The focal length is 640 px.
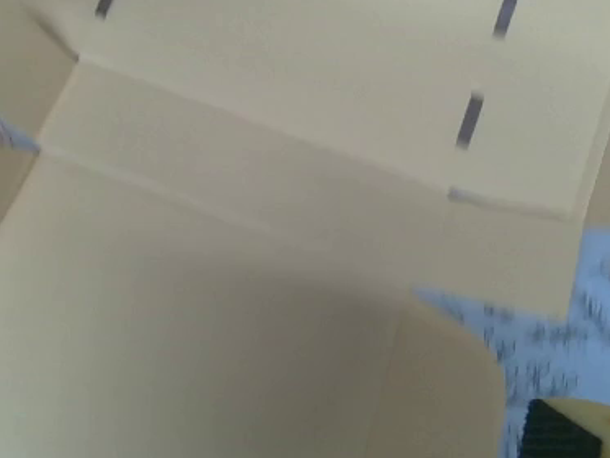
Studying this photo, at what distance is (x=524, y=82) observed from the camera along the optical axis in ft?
0.77

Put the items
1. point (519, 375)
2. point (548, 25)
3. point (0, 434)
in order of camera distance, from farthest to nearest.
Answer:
point (548, 25) → point (519, 375) → point (0, 434)

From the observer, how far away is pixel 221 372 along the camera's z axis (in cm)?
20.5

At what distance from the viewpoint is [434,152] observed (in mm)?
235

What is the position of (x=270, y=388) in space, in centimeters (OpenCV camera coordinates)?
(-1.1, 5.0, 20.5)

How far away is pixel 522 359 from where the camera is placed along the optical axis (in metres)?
0.22

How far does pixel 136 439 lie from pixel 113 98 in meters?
0.12

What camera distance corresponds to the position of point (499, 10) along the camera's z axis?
0.787ft

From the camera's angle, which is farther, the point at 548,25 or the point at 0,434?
the point at 548,25

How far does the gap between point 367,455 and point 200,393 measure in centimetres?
5.4

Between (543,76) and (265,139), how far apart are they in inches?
4.04

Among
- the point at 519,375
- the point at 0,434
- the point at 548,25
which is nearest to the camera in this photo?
the point at 0,434

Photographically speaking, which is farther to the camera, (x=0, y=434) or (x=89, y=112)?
(x=89, y=112)

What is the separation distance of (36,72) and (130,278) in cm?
8.9

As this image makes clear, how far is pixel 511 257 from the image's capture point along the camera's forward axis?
0.23 metres

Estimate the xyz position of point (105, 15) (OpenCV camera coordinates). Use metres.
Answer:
(-0.076, -0.082, 0.234)

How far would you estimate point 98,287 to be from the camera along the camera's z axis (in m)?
0.21

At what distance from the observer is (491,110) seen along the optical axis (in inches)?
9.27

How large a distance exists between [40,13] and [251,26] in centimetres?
8.1

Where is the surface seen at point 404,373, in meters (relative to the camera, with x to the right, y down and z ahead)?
(0.031, 0.046, 0.213)

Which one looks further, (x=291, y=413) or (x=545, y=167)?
(x=545, y=167)

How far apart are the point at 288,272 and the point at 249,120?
0.06 meters

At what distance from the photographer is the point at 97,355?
0.20m
